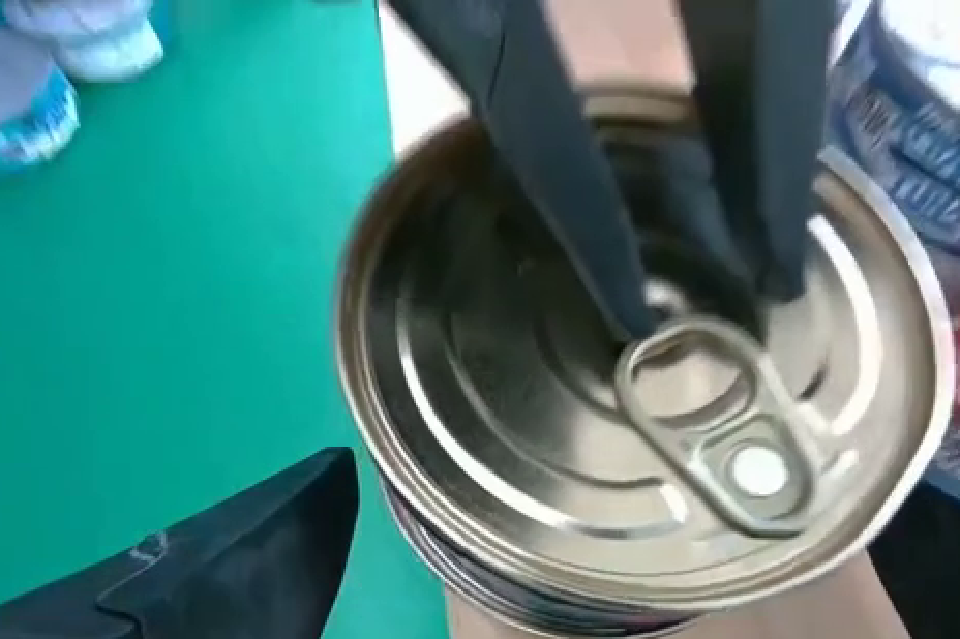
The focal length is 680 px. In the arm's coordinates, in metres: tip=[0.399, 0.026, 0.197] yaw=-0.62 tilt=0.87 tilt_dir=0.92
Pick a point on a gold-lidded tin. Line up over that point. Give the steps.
Gold-lidded tin: at (522, 433)
Where the gripper would land: (624, 487)
Offset right in the image ≈ -0.016 m
Offset up in the image ≈ 0.001 m
Image right, in the arm's axes = (cos(yaw), sin(yaw)) = (cos(-0.62), sin(-0.62)) = (0.814, -0.581)
Image up, in the arm's axes = (-sin(yaw), cos(yaw)) = (0.581, 0.814)
Move = offset right * image right + offset up * image up = -0.016 * (0.814, -0.581) + 0.001 * (0.581, 0.814) = (-0.012, 0.010) m
New position = tip + move = (0.399, 0.026) + (-0.012, 0.010) = (0.387, 0.036) m
Distance to move = sqrt((-0.012)^2 + 0.010^2) = 0.016 m
Lined up to begin with (within 0.02 m)? 0.016 < 0.02, so yes
